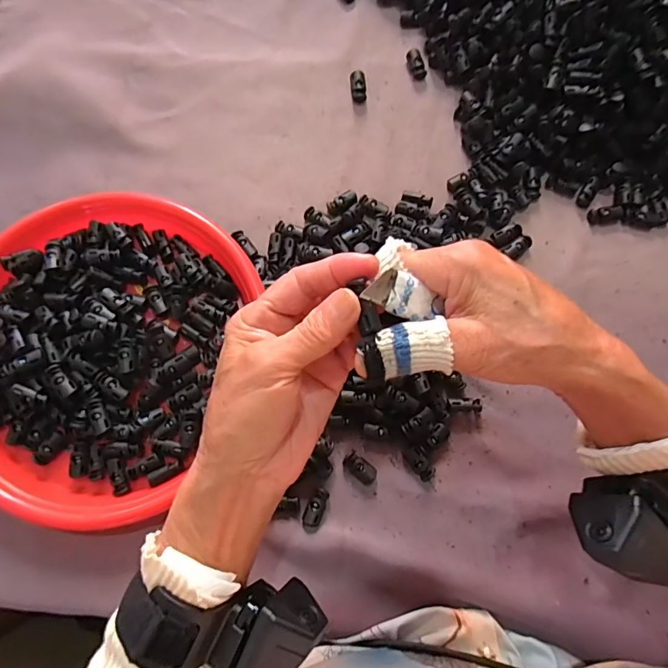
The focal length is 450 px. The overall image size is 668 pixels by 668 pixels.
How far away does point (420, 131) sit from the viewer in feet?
1.380

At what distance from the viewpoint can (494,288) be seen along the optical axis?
7.97 inches

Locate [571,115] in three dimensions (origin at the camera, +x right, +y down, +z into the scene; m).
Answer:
(0.206, -0.189, 0.387)

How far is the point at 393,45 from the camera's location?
436 mm

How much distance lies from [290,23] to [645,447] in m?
0.466

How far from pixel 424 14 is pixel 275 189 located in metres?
0.225

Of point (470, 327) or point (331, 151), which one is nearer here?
point (470, 327)

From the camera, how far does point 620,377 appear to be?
0.664 feet

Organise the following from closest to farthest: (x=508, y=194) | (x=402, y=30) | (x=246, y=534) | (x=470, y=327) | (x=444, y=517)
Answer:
1. (x=470, y=327)
2. (x=246, y=534)
3. (x=444, y=517)
4. (x=508, y=194)
5. (x=402, y=30)

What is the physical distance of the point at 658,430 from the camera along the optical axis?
0.695 ft

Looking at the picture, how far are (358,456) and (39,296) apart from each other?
11.31 inches

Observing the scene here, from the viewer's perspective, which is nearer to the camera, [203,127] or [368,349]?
[368,349]

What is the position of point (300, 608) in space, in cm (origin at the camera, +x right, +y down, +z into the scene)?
(-1.7, 14.0, 22.8)

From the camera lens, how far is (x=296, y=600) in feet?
0.761

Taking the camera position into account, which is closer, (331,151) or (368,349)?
(368,349)

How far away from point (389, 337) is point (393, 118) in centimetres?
29.9

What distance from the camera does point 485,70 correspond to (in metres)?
0.399

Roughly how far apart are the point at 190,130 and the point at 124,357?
22.2cm

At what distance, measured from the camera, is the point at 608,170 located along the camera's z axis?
395 mm

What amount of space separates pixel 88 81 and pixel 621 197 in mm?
503

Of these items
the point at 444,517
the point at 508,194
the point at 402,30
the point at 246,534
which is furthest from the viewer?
the point at 402,30

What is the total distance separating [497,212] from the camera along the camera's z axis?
0.389 m

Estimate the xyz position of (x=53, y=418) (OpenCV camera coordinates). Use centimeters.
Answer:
(-22.0, 6.6, 35.0)
